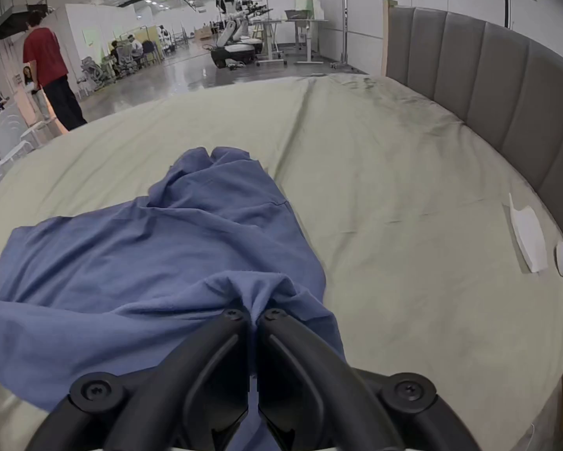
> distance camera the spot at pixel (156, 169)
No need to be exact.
Approximately 15in.
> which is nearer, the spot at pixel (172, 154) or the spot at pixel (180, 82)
The spot at pixel (172, 154).
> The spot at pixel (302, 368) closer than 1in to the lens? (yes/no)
No.
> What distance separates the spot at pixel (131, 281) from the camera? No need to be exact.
Approximately 8in.
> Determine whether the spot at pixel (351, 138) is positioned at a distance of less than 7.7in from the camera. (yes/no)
No.
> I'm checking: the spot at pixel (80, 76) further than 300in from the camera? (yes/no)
No.
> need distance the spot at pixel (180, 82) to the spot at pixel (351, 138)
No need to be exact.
Approximately 137in.
